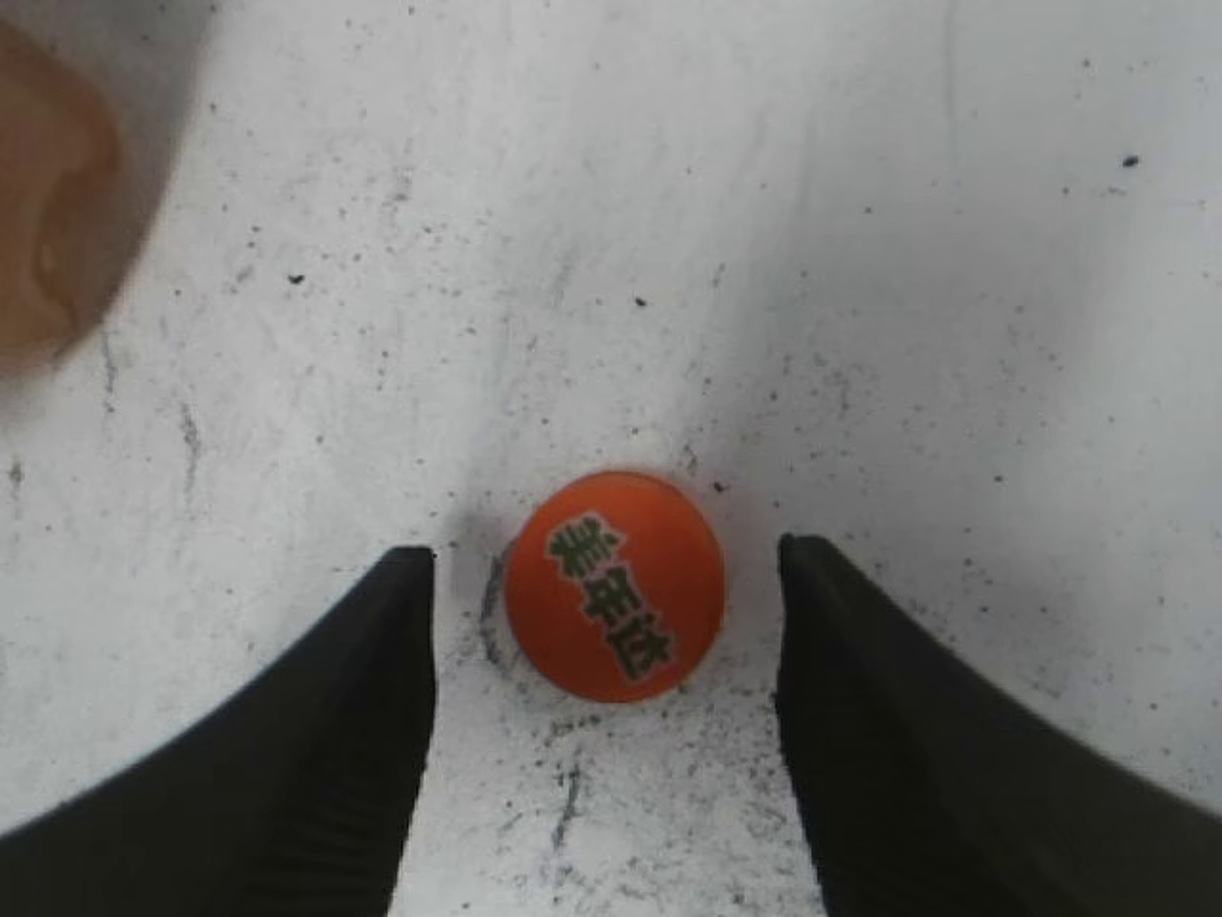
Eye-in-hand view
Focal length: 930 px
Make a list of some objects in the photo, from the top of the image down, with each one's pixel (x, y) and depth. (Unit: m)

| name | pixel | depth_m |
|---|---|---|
| orange plastic object | [60, 153] | 0.123 |
| orange plastic object | [615, 591] | 0.119 |

